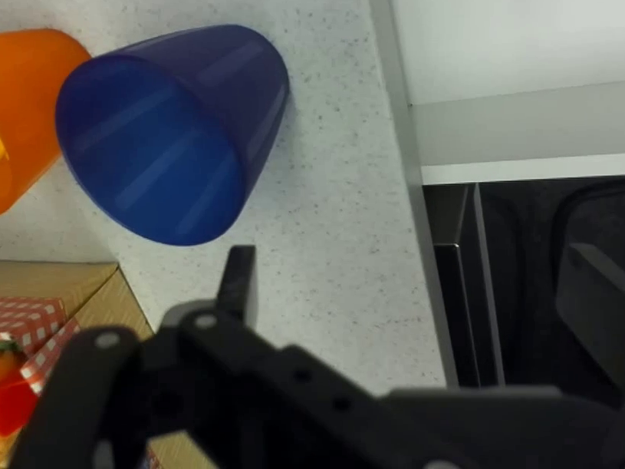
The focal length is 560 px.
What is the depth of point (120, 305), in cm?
37.2
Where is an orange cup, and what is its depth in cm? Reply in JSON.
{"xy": [4, 71], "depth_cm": 23.3}
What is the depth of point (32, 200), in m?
0.368
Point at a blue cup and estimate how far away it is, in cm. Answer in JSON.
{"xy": [172, 103], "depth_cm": 25.7}
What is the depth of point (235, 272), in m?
0.138
